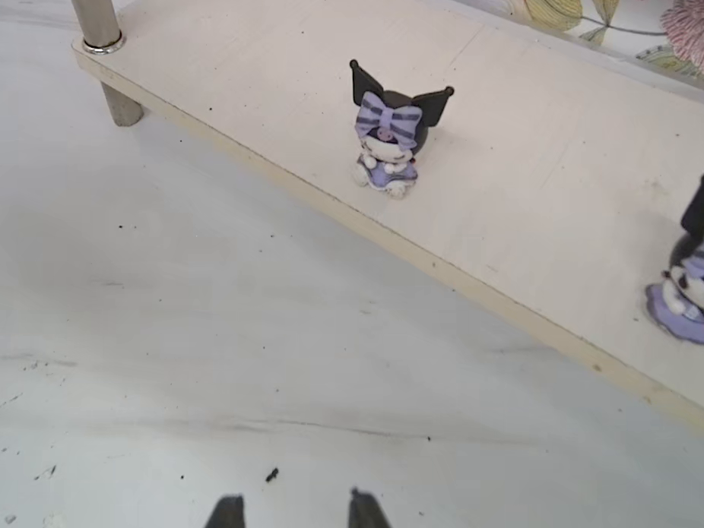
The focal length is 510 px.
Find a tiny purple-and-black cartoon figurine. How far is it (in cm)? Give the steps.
Location: (394, 117)
Endpoints: (371, 185), (397, 92)
Size in pixels = sqrt((397 - 371)^2 + (185 - 92)^2) = 97 px
Physical size: about 5.0 cm
Depth = focal length * physical size / size in pixels = 510 * 5.0 / 97 = 26.3 cm
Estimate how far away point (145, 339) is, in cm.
30.3
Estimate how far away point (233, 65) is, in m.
0.35
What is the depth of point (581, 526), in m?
0.24
